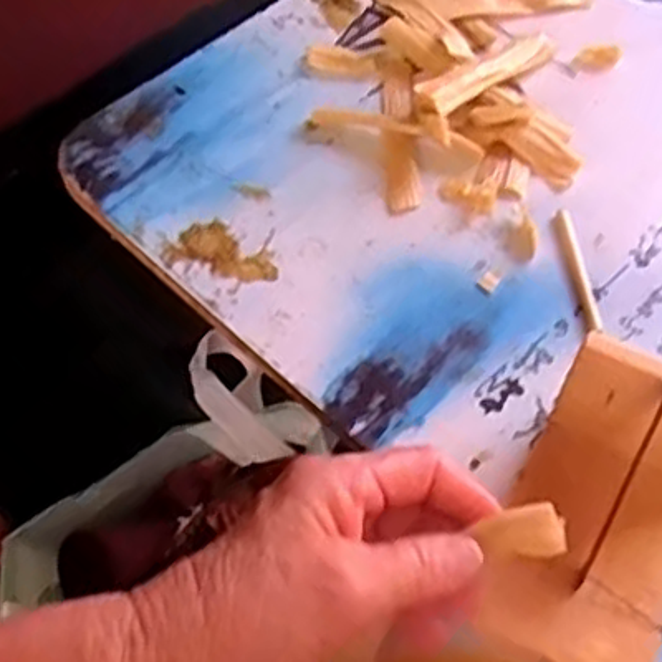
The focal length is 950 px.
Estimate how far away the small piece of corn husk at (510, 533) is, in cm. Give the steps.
Opposite edges: (465, 531), (565, 522)
Physical size ≈ 3.5 cm
Apparent size = sqrt((565 - 465)^2 + (531 - 522)^2) = 100 px
Depth = focal length * physical size / apparent size = 950 * 3.5 / 100 = 33.2 cm
